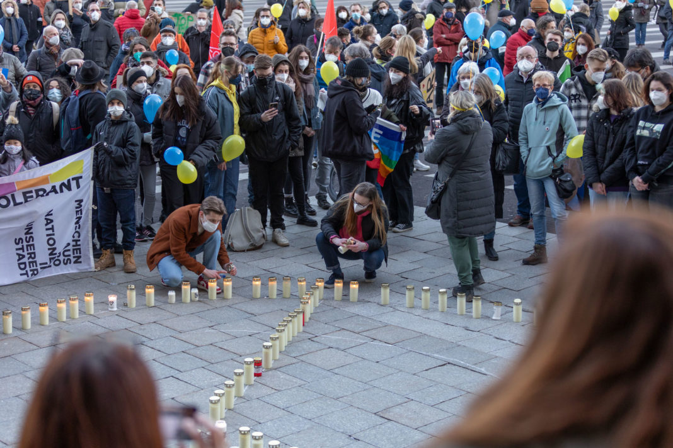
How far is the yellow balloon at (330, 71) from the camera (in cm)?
1131.2
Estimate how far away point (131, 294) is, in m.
8.05
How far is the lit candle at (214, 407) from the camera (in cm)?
555.5
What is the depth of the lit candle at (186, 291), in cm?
829.7
